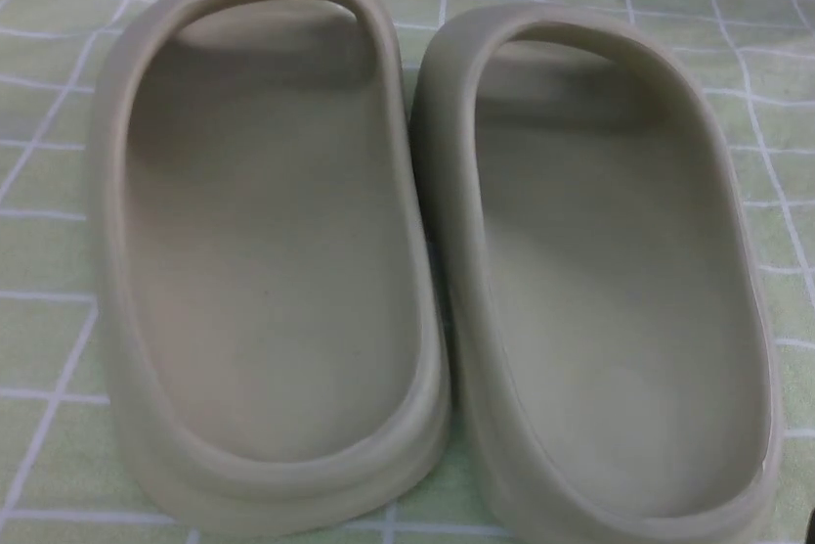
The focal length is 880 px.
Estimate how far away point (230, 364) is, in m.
0.245
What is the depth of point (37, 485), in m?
0.227
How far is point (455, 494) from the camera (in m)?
0.240
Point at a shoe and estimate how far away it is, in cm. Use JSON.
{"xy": [271, 334], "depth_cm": 25.4}
